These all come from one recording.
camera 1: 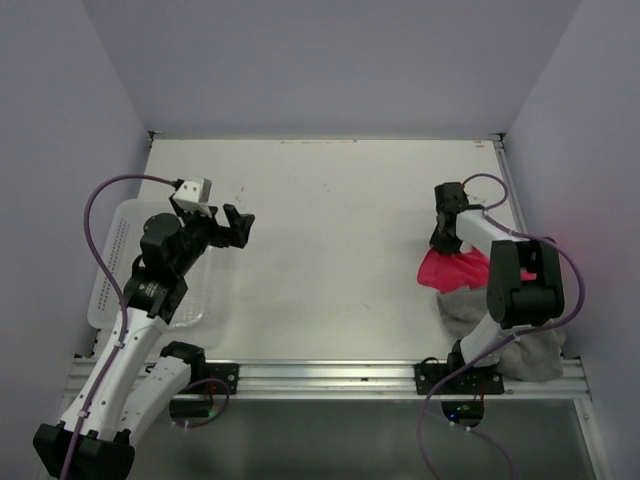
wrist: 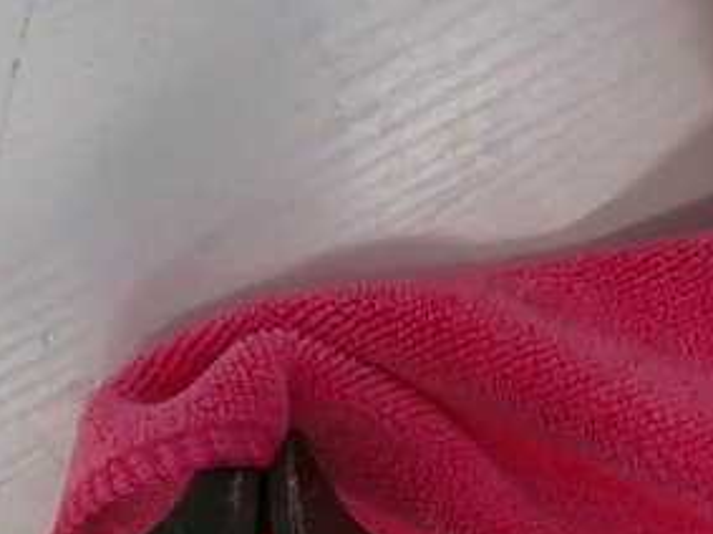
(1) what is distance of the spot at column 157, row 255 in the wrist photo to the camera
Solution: 14.5 centimetres
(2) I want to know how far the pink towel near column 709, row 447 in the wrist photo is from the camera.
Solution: 13.2 centimetres
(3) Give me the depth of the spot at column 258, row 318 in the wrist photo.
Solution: 14.1 centimetres
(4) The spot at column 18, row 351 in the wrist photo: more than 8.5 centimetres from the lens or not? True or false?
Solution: true
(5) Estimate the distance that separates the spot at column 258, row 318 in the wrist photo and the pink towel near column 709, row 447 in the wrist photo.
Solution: 6.3 centimetres
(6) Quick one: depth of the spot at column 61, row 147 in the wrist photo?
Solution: 13.7 centimetres
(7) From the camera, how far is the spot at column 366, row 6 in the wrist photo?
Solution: 13.8 centimetres
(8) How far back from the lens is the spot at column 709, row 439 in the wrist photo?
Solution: 13.2 centimetres
